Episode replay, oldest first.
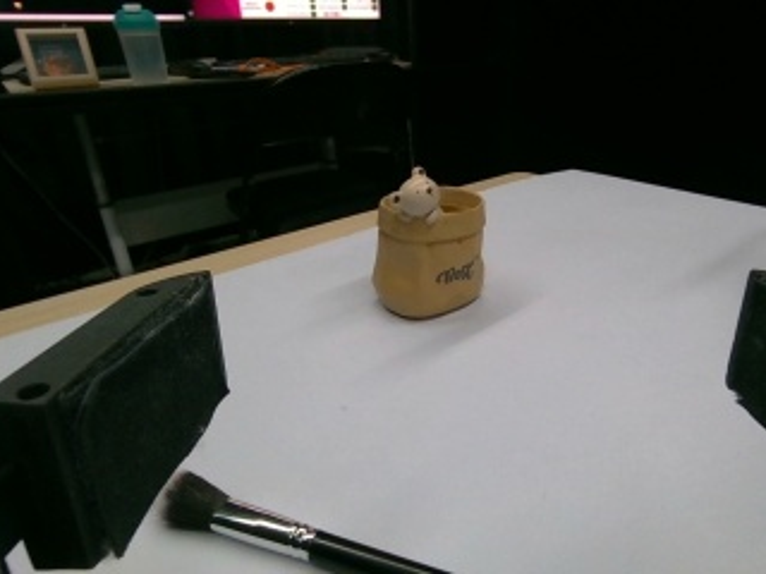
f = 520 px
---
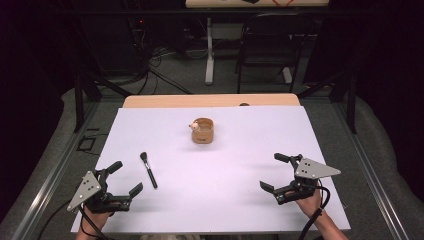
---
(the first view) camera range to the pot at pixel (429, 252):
13.9 inches
